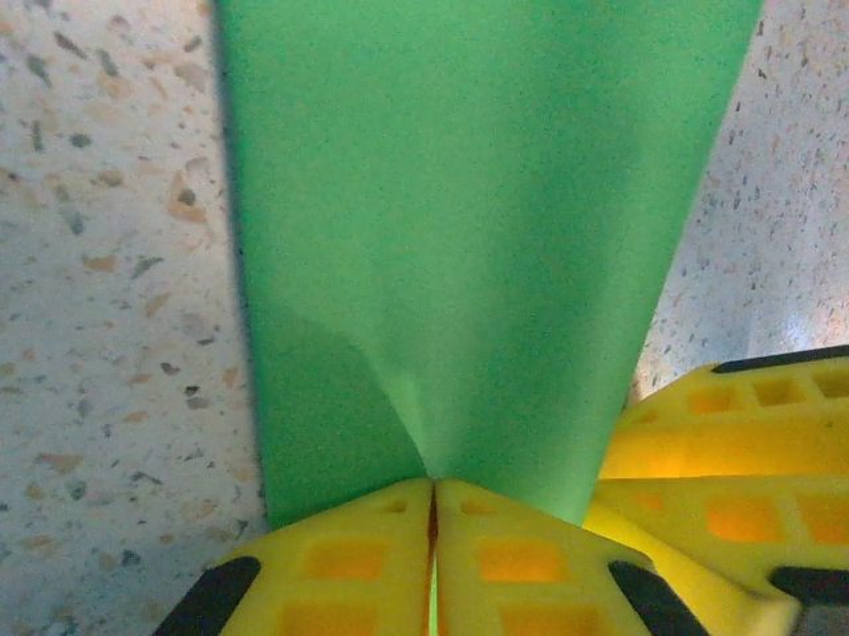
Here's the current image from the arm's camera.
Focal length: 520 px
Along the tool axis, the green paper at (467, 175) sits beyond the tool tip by 0.016 meters.
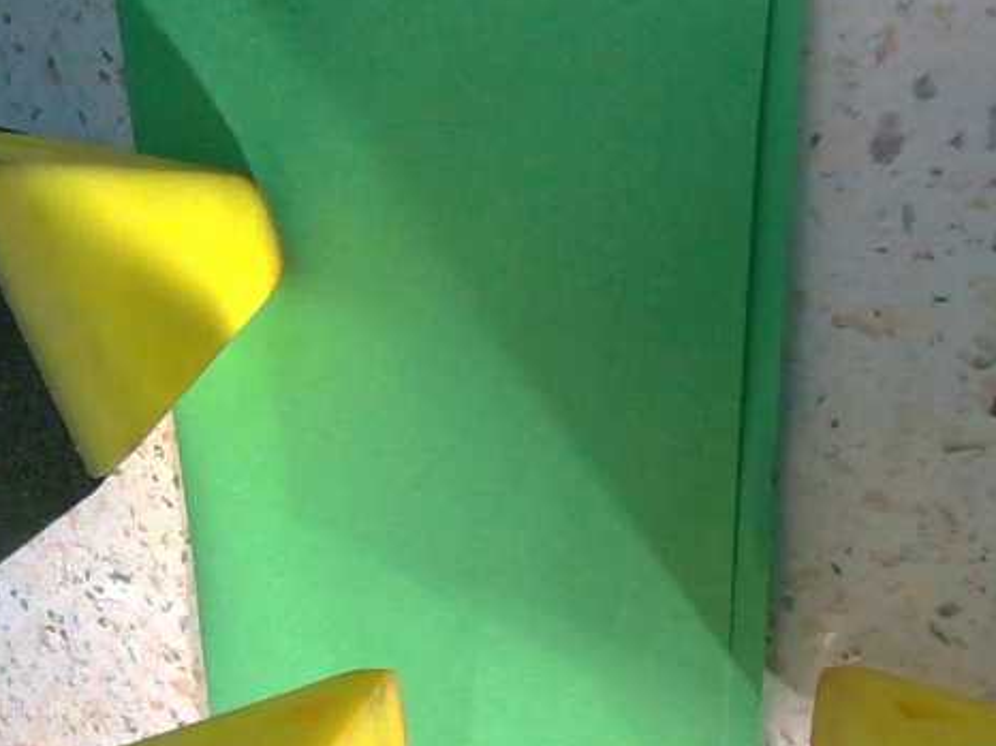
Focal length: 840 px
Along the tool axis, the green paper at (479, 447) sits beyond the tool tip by 0.027 meters.
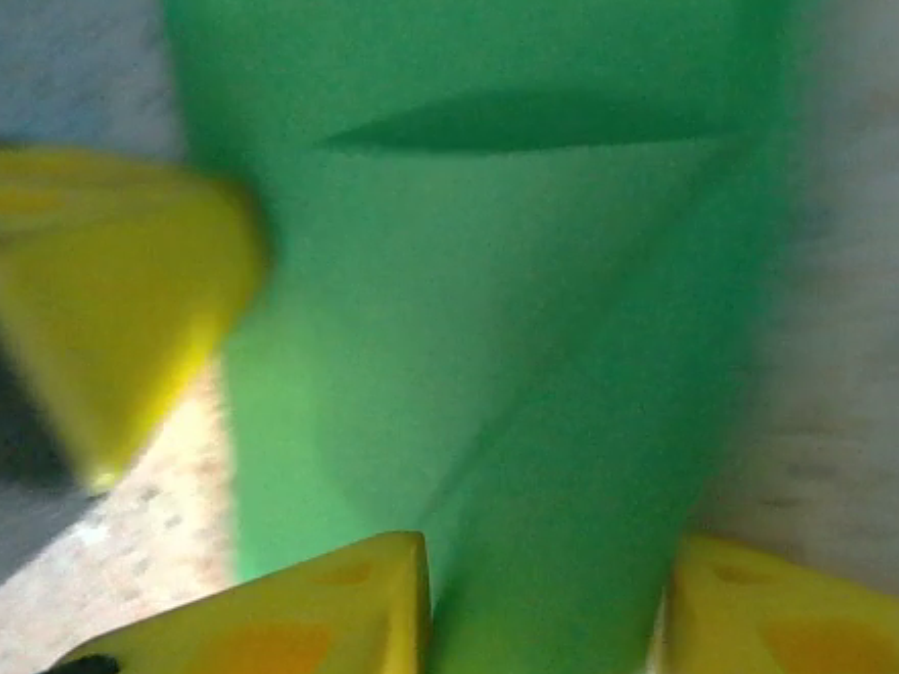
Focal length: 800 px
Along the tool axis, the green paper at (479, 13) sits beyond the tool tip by 0.029 meters.
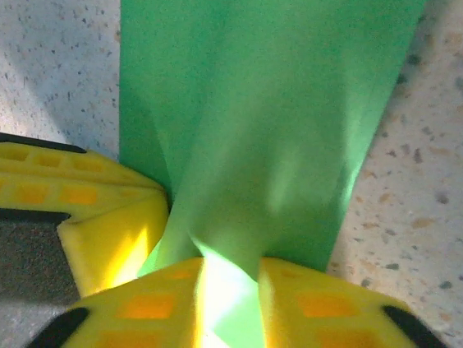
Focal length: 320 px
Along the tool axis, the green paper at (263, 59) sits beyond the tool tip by 0.012 meters.
